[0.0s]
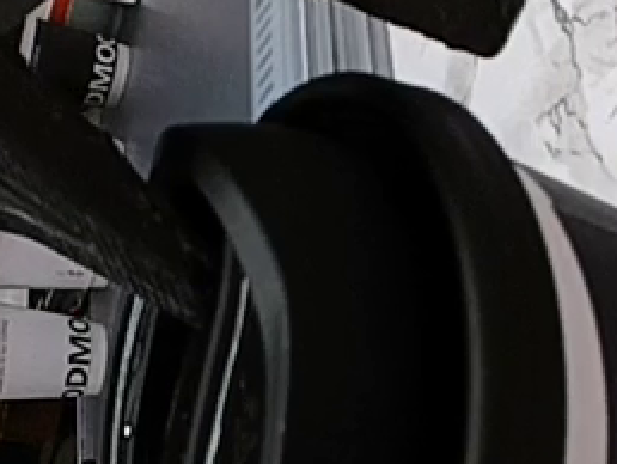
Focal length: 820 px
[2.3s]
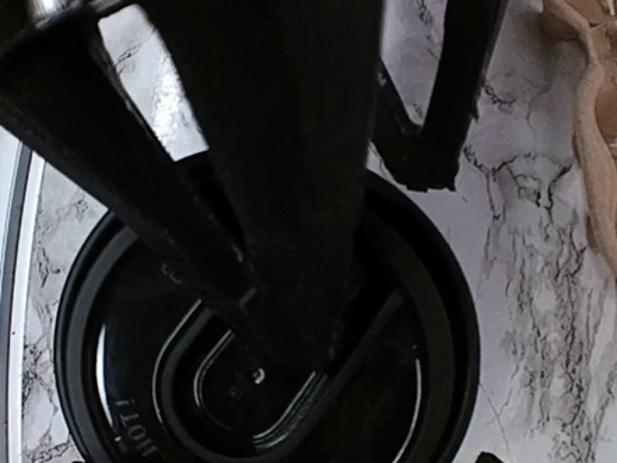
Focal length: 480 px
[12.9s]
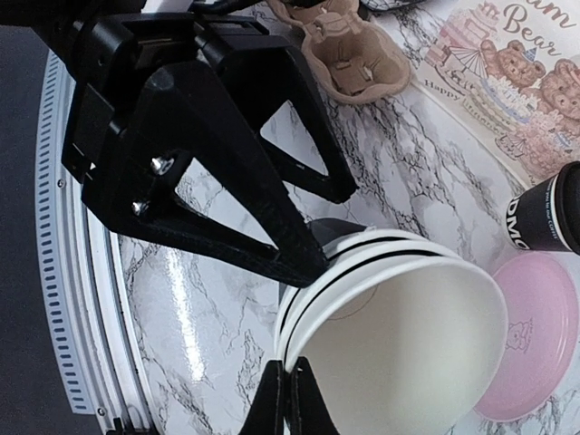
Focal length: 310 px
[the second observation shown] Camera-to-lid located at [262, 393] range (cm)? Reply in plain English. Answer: It's about 9.1 centimeters away.
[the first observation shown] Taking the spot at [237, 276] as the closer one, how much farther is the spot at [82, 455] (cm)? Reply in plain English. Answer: The spot at [82, 455] is farther by 61.8 centimeters.
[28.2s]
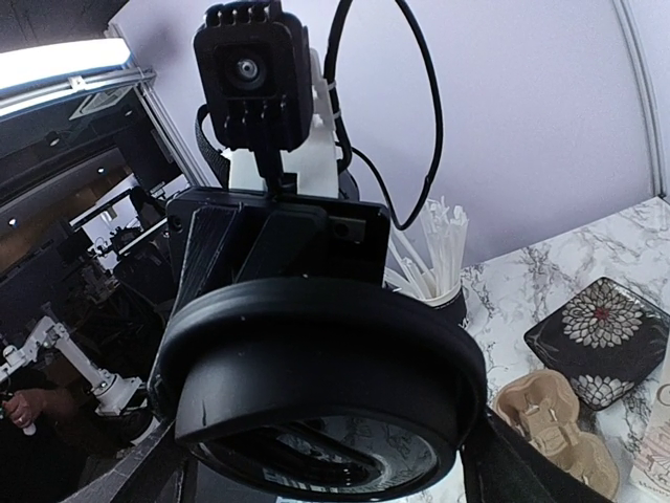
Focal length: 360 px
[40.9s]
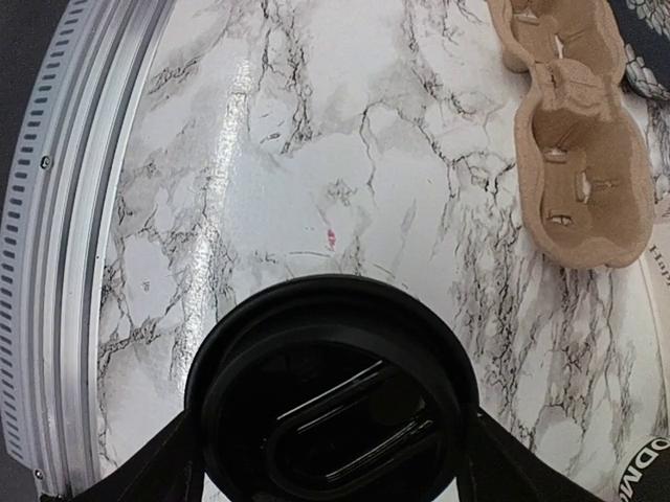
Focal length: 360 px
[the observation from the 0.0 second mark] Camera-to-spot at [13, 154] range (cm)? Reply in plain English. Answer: 8.0 centimeters, roughly.
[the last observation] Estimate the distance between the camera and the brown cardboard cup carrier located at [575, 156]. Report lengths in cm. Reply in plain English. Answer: It's about 20.0 centimeters away.
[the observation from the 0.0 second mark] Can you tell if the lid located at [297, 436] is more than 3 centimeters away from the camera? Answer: yes
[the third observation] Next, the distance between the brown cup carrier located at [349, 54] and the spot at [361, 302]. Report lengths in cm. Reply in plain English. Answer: My estimate is 29.3 centimeters.
